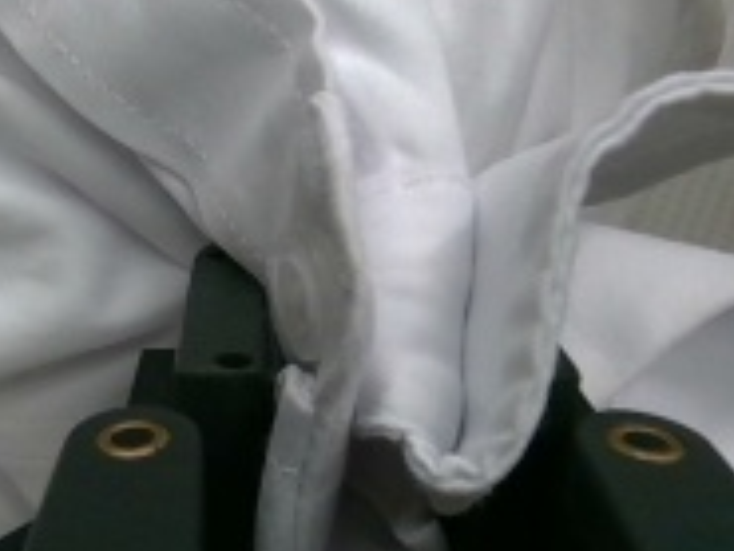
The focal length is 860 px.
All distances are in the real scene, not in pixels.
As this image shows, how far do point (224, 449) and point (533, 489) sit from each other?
0.028m

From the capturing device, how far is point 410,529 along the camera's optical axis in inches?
3.32

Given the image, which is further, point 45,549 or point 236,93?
point 236,93

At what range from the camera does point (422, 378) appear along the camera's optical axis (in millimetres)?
81

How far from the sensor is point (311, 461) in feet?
0.253

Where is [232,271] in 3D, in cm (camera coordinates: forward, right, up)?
(9.2, -1.5, 0.0)

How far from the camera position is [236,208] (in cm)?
8.9

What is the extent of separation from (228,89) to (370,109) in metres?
0.015

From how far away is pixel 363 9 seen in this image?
3.43 inches

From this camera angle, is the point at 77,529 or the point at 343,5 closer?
the point at 77,529

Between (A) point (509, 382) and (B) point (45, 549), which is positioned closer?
(B) point (45, 549)

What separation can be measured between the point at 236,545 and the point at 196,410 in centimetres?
1.4

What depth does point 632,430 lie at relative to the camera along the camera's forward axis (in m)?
0.074

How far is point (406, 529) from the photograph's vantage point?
8.5 centimetres

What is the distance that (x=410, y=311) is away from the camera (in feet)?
0.272

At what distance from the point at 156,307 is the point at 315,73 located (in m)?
0.034

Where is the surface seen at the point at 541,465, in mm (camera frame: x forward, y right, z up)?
(79, 15, -17)

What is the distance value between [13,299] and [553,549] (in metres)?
0.064

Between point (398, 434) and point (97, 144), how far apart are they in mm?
47

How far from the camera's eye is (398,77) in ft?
0.290

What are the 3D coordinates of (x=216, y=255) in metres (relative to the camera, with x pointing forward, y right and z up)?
(0.095, -0.017, 0.002)
